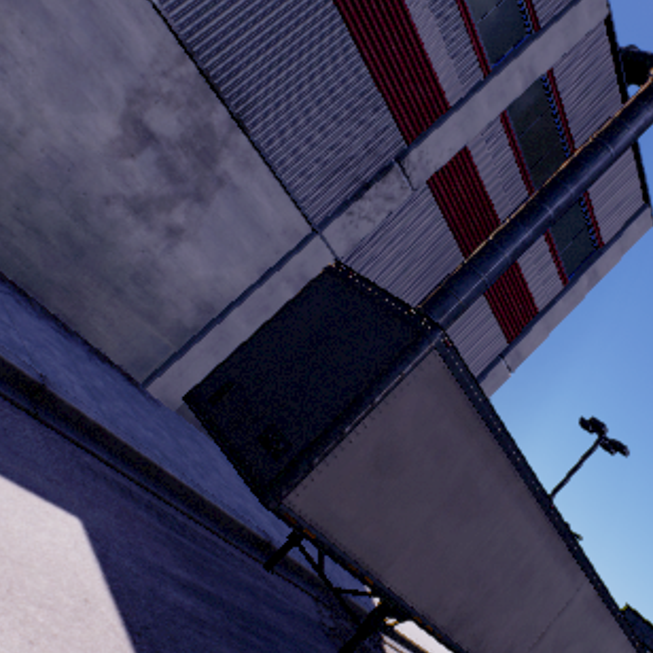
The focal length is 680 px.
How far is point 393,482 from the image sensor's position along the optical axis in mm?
8682

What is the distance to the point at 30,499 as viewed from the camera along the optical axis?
262 inches

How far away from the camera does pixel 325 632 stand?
11260 millimetres

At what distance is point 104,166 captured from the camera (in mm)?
12861

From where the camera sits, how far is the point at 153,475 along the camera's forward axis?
406 inches

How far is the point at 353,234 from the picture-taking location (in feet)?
52.0

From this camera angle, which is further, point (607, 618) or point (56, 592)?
point (607, 618)

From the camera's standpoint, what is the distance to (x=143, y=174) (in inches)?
521

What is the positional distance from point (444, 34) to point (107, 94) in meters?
7.39

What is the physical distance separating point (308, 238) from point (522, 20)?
7.71 metres

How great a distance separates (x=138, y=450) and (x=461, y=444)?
4.45 meters

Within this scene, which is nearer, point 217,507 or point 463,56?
point 217,507

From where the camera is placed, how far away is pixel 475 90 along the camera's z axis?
15.9m

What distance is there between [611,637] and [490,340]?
8.92 m

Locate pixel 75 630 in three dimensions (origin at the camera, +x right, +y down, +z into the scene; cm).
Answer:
(-173, 218, 533)

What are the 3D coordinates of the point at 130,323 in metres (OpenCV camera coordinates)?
(-3.72, -0.08, 14.37)

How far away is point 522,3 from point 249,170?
26.1 feet

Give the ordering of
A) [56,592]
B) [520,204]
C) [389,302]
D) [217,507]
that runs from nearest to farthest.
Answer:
[56,592]
[389,302]
[217,507]
[520,204]

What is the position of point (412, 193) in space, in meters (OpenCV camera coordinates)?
(2.21, -3.27, 16.50)

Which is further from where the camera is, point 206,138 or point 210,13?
point 206,138

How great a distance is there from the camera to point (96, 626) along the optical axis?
18.4ft

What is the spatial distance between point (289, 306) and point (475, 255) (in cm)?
797

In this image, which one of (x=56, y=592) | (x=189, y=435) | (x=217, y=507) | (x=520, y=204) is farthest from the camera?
(x=520, y=204)
